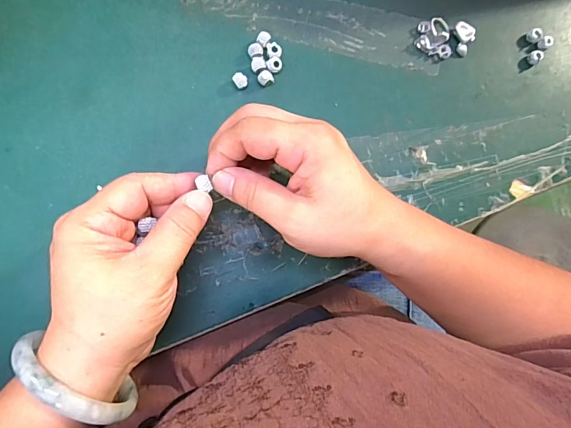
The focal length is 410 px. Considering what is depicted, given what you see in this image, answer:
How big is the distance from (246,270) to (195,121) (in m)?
0.111

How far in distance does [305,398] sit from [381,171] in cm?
17.2

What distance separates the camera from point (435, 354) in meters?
0.196

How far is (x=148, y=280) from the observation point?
0.651 feet

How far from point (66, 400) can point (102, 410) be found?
18mm

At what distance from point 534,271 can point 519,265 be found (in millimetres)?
11

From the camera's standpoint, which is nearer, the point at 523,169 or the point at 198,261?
the point at 198,261

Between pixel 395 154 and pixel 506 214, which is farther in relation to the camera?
pixel 506 214

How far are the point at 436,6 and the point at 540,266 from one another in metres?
0.209

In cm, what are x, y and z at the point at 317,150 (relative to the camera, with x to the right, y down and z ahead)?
(1.7, -3.2, 20.5)

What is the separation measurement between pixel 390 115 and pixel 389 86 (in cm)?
2.3

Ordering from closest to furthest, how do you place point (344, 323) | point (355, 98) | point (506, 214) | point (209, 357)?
point (344, 323) < point (209, 357) < point (355, 98) < point (506, 214)

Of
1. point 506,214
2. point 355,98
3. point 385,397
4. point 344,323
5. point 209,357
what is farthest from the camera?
point 506,214

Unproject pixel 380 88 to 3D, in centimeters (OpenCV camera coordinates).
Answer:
(7.2, -9.5, 30.3)

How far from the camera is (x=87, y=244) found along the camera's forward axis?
0.198 meters

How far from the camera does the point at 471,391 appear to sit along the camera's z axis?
0.170 meters

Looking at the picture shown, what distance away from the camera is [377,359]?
19.5 cm

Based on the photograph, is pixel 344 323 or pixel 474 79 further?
pixel 474 79

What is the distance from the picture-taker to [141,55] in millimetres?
289

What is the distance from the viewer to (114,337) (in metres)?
0.195

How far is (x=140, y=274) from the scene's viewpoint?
0.648ft

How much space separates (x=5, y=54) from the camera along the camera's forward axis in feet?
0.923

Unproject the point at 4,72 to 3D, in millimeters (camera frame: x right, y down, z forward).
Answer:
(-191, -96, 280)
